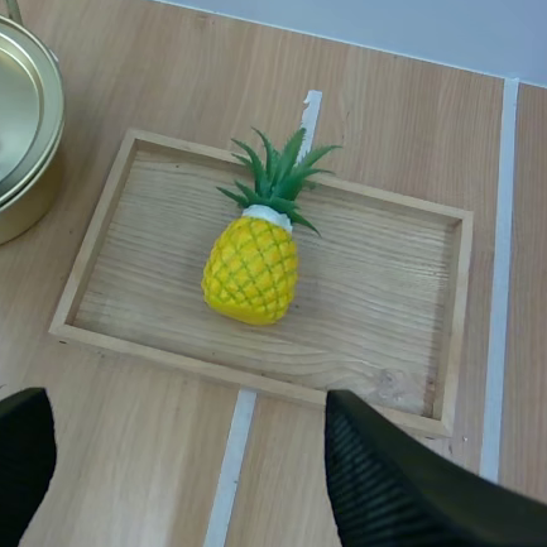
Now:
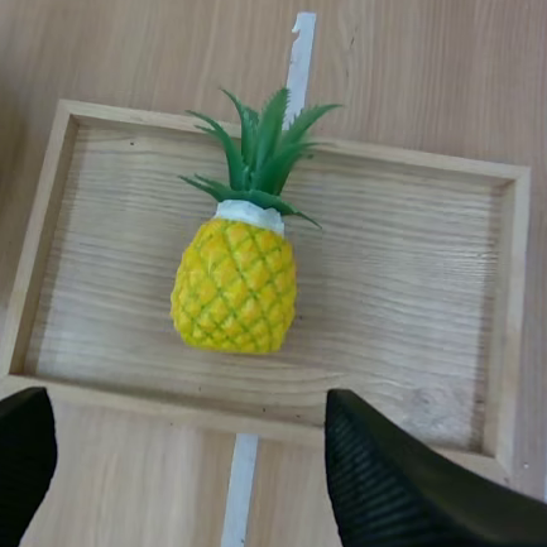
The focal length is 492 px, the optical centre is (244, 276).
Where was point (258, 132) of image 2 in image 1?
[279, 158]
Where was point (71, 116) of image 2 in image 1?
[135, 140]
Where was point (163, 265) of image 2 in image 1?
[193, 257]
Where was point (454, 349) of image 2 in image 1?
[413, 341]
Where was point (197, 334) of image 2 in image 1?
[223, 294]
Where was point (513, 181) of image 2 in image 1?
[460, 220]
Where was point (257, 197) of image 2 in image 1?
[275, 203]
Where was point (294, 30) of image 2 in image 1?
[305, 102]
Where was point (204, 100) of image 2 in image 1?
[234, 143]
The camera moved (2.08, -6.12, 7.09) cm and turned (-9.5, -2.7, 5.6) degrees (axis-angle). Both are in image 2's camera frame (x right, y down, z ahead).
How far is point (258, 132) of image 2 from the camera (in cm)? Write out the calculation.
In image 1: (279, 158)
Lens distortion: small
With the camera's turn undone = (279, 158) rotated by (9.5, 2.7, -5.6) degrees = (289, 62)
Disparity in y = 62 - 132 = -70 px
Pixels from centre = 62 - 276 = -214 px
Depth = (focal length * move down - pixels from centre * move ahead) / disparity = (492 * (-6.12) - (-214) * 7.09) / (-70) = (-3011.04 - (-1517.26)) / (-70) = -1493.78 / (-70) = 21.3 cm
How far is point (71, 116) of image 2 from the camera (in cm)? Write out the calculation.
In image 1: (135, 140)
Lens distortion: small
With the camera's turn undone = (135, 140) rotated by (9.5, 2.7, -5.6) degrees = (136, 60)
Disparity in x = 136 - 71 = 65 px
Pixels from centre = 136 - 244 = -108 px
Depth = (focal length * move right - pixels from centre * move ahead) / disparity = (492 * 2.08 - (-108) * 7.09) / 65 = (1023.36 - (-765.72)) / 65 = 1789.08 / 65 = 27.5 cm
